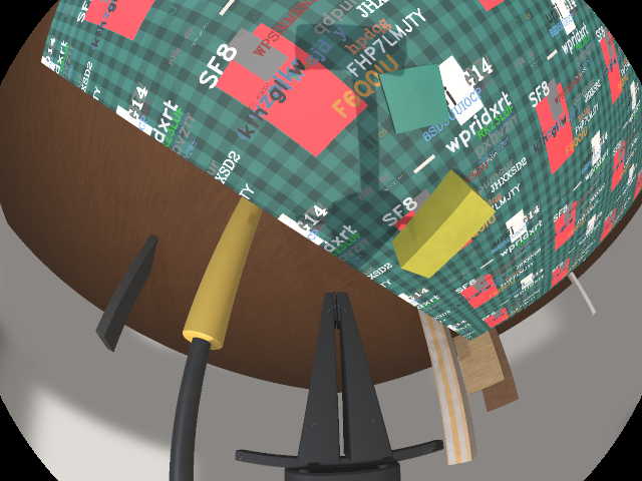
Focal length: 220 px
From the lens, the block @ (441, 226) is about 162 mm away.
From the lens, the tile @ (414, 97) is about 124 mm away.
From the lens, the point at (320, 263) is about 1450 mm away.
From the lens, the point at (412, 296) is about 291 mm away.
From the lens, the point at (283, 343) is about 2395 mm away.
